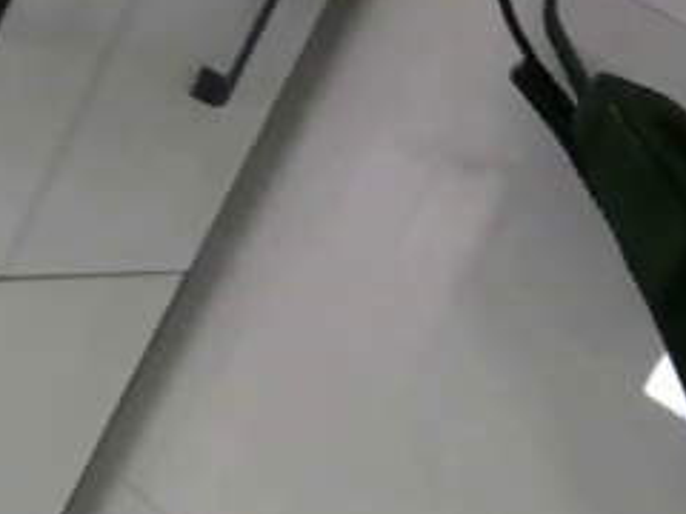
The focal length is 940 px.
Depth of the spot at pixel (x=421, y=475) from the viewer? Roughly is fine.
74 centimetres.

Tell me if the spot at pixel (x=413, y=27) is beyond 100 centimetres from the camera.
No.

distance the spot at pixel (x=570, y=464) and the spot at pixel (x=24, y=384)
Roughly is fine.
38 centimetres.

